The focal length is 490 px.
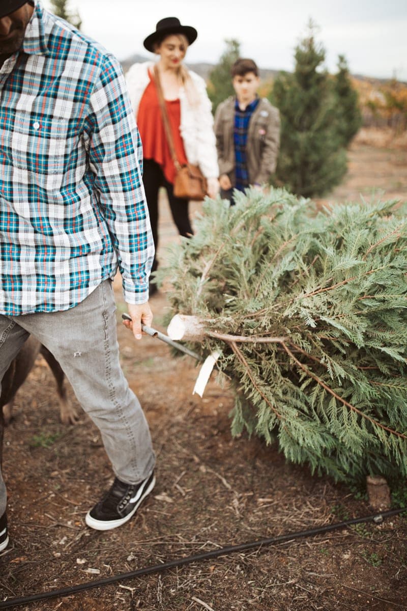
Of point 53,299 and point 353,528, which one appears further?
point 353,528

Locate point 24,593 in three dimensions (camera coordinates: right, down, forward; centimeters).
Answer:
(-75, 121, 206)

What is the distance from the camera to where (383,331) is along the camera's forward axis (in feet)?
7.08

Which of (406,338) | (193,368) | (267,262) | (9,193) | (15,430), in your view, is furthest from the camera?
(193,368)

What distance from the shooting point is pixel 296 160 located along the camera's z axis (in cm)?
881

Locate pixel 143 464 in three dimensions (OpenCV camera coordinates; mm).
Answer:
(-301, 792, 2443)

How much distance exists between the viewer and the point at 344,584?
2074 mm

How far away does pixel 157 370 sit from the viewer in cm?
397

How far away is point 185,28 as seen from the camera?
13.0 ft

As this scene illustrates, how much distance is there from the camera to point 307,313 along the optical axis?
6.90 ft

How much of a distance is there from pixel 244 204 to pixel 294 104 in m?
6.78

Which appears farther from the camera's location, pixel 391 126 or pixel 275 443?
pixel 391 126

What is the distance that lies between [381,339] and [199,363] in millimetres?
946

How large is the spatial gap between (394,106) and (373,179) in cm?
990

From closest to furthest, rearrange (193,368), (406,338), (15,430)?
(406,338)
(15,430)
(193,368)

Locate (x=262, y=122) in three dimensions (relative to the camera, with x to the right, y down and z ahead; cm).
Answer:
(62, -193, 518)

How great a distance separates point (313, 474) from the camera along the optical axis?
2531mm

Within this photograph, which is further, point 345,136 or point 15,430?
point 345,136

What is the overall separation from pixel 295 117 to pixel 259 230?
6.83m

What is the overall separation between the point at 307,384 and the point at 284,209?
3.22 ft

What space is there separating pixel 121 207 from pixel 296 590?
1.73 metres

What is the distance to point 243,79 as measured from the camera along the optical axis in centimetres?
507

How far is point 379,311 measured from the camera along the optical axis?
7.14 feet
